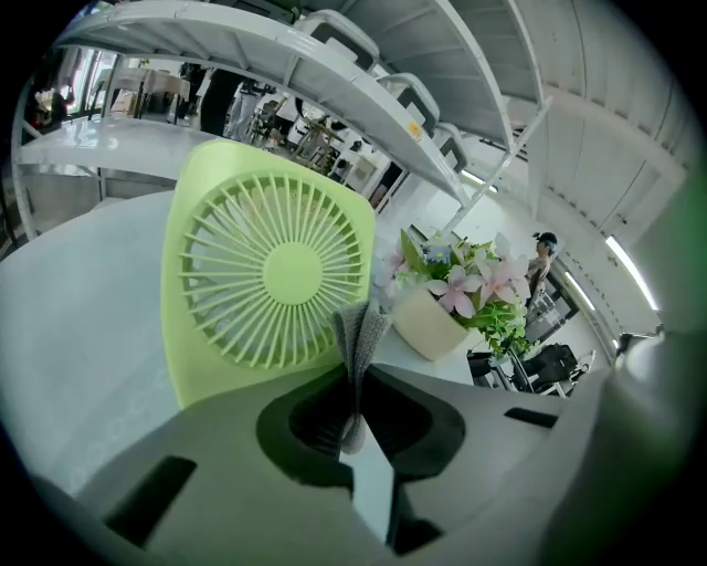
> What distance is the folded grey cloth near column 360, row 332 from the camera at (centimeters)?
9.4 centimeters
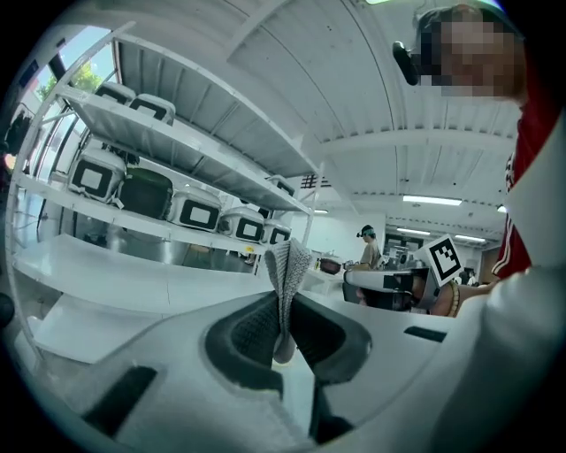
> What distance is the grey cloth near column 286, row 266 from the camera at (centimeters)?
9.7 centimeters
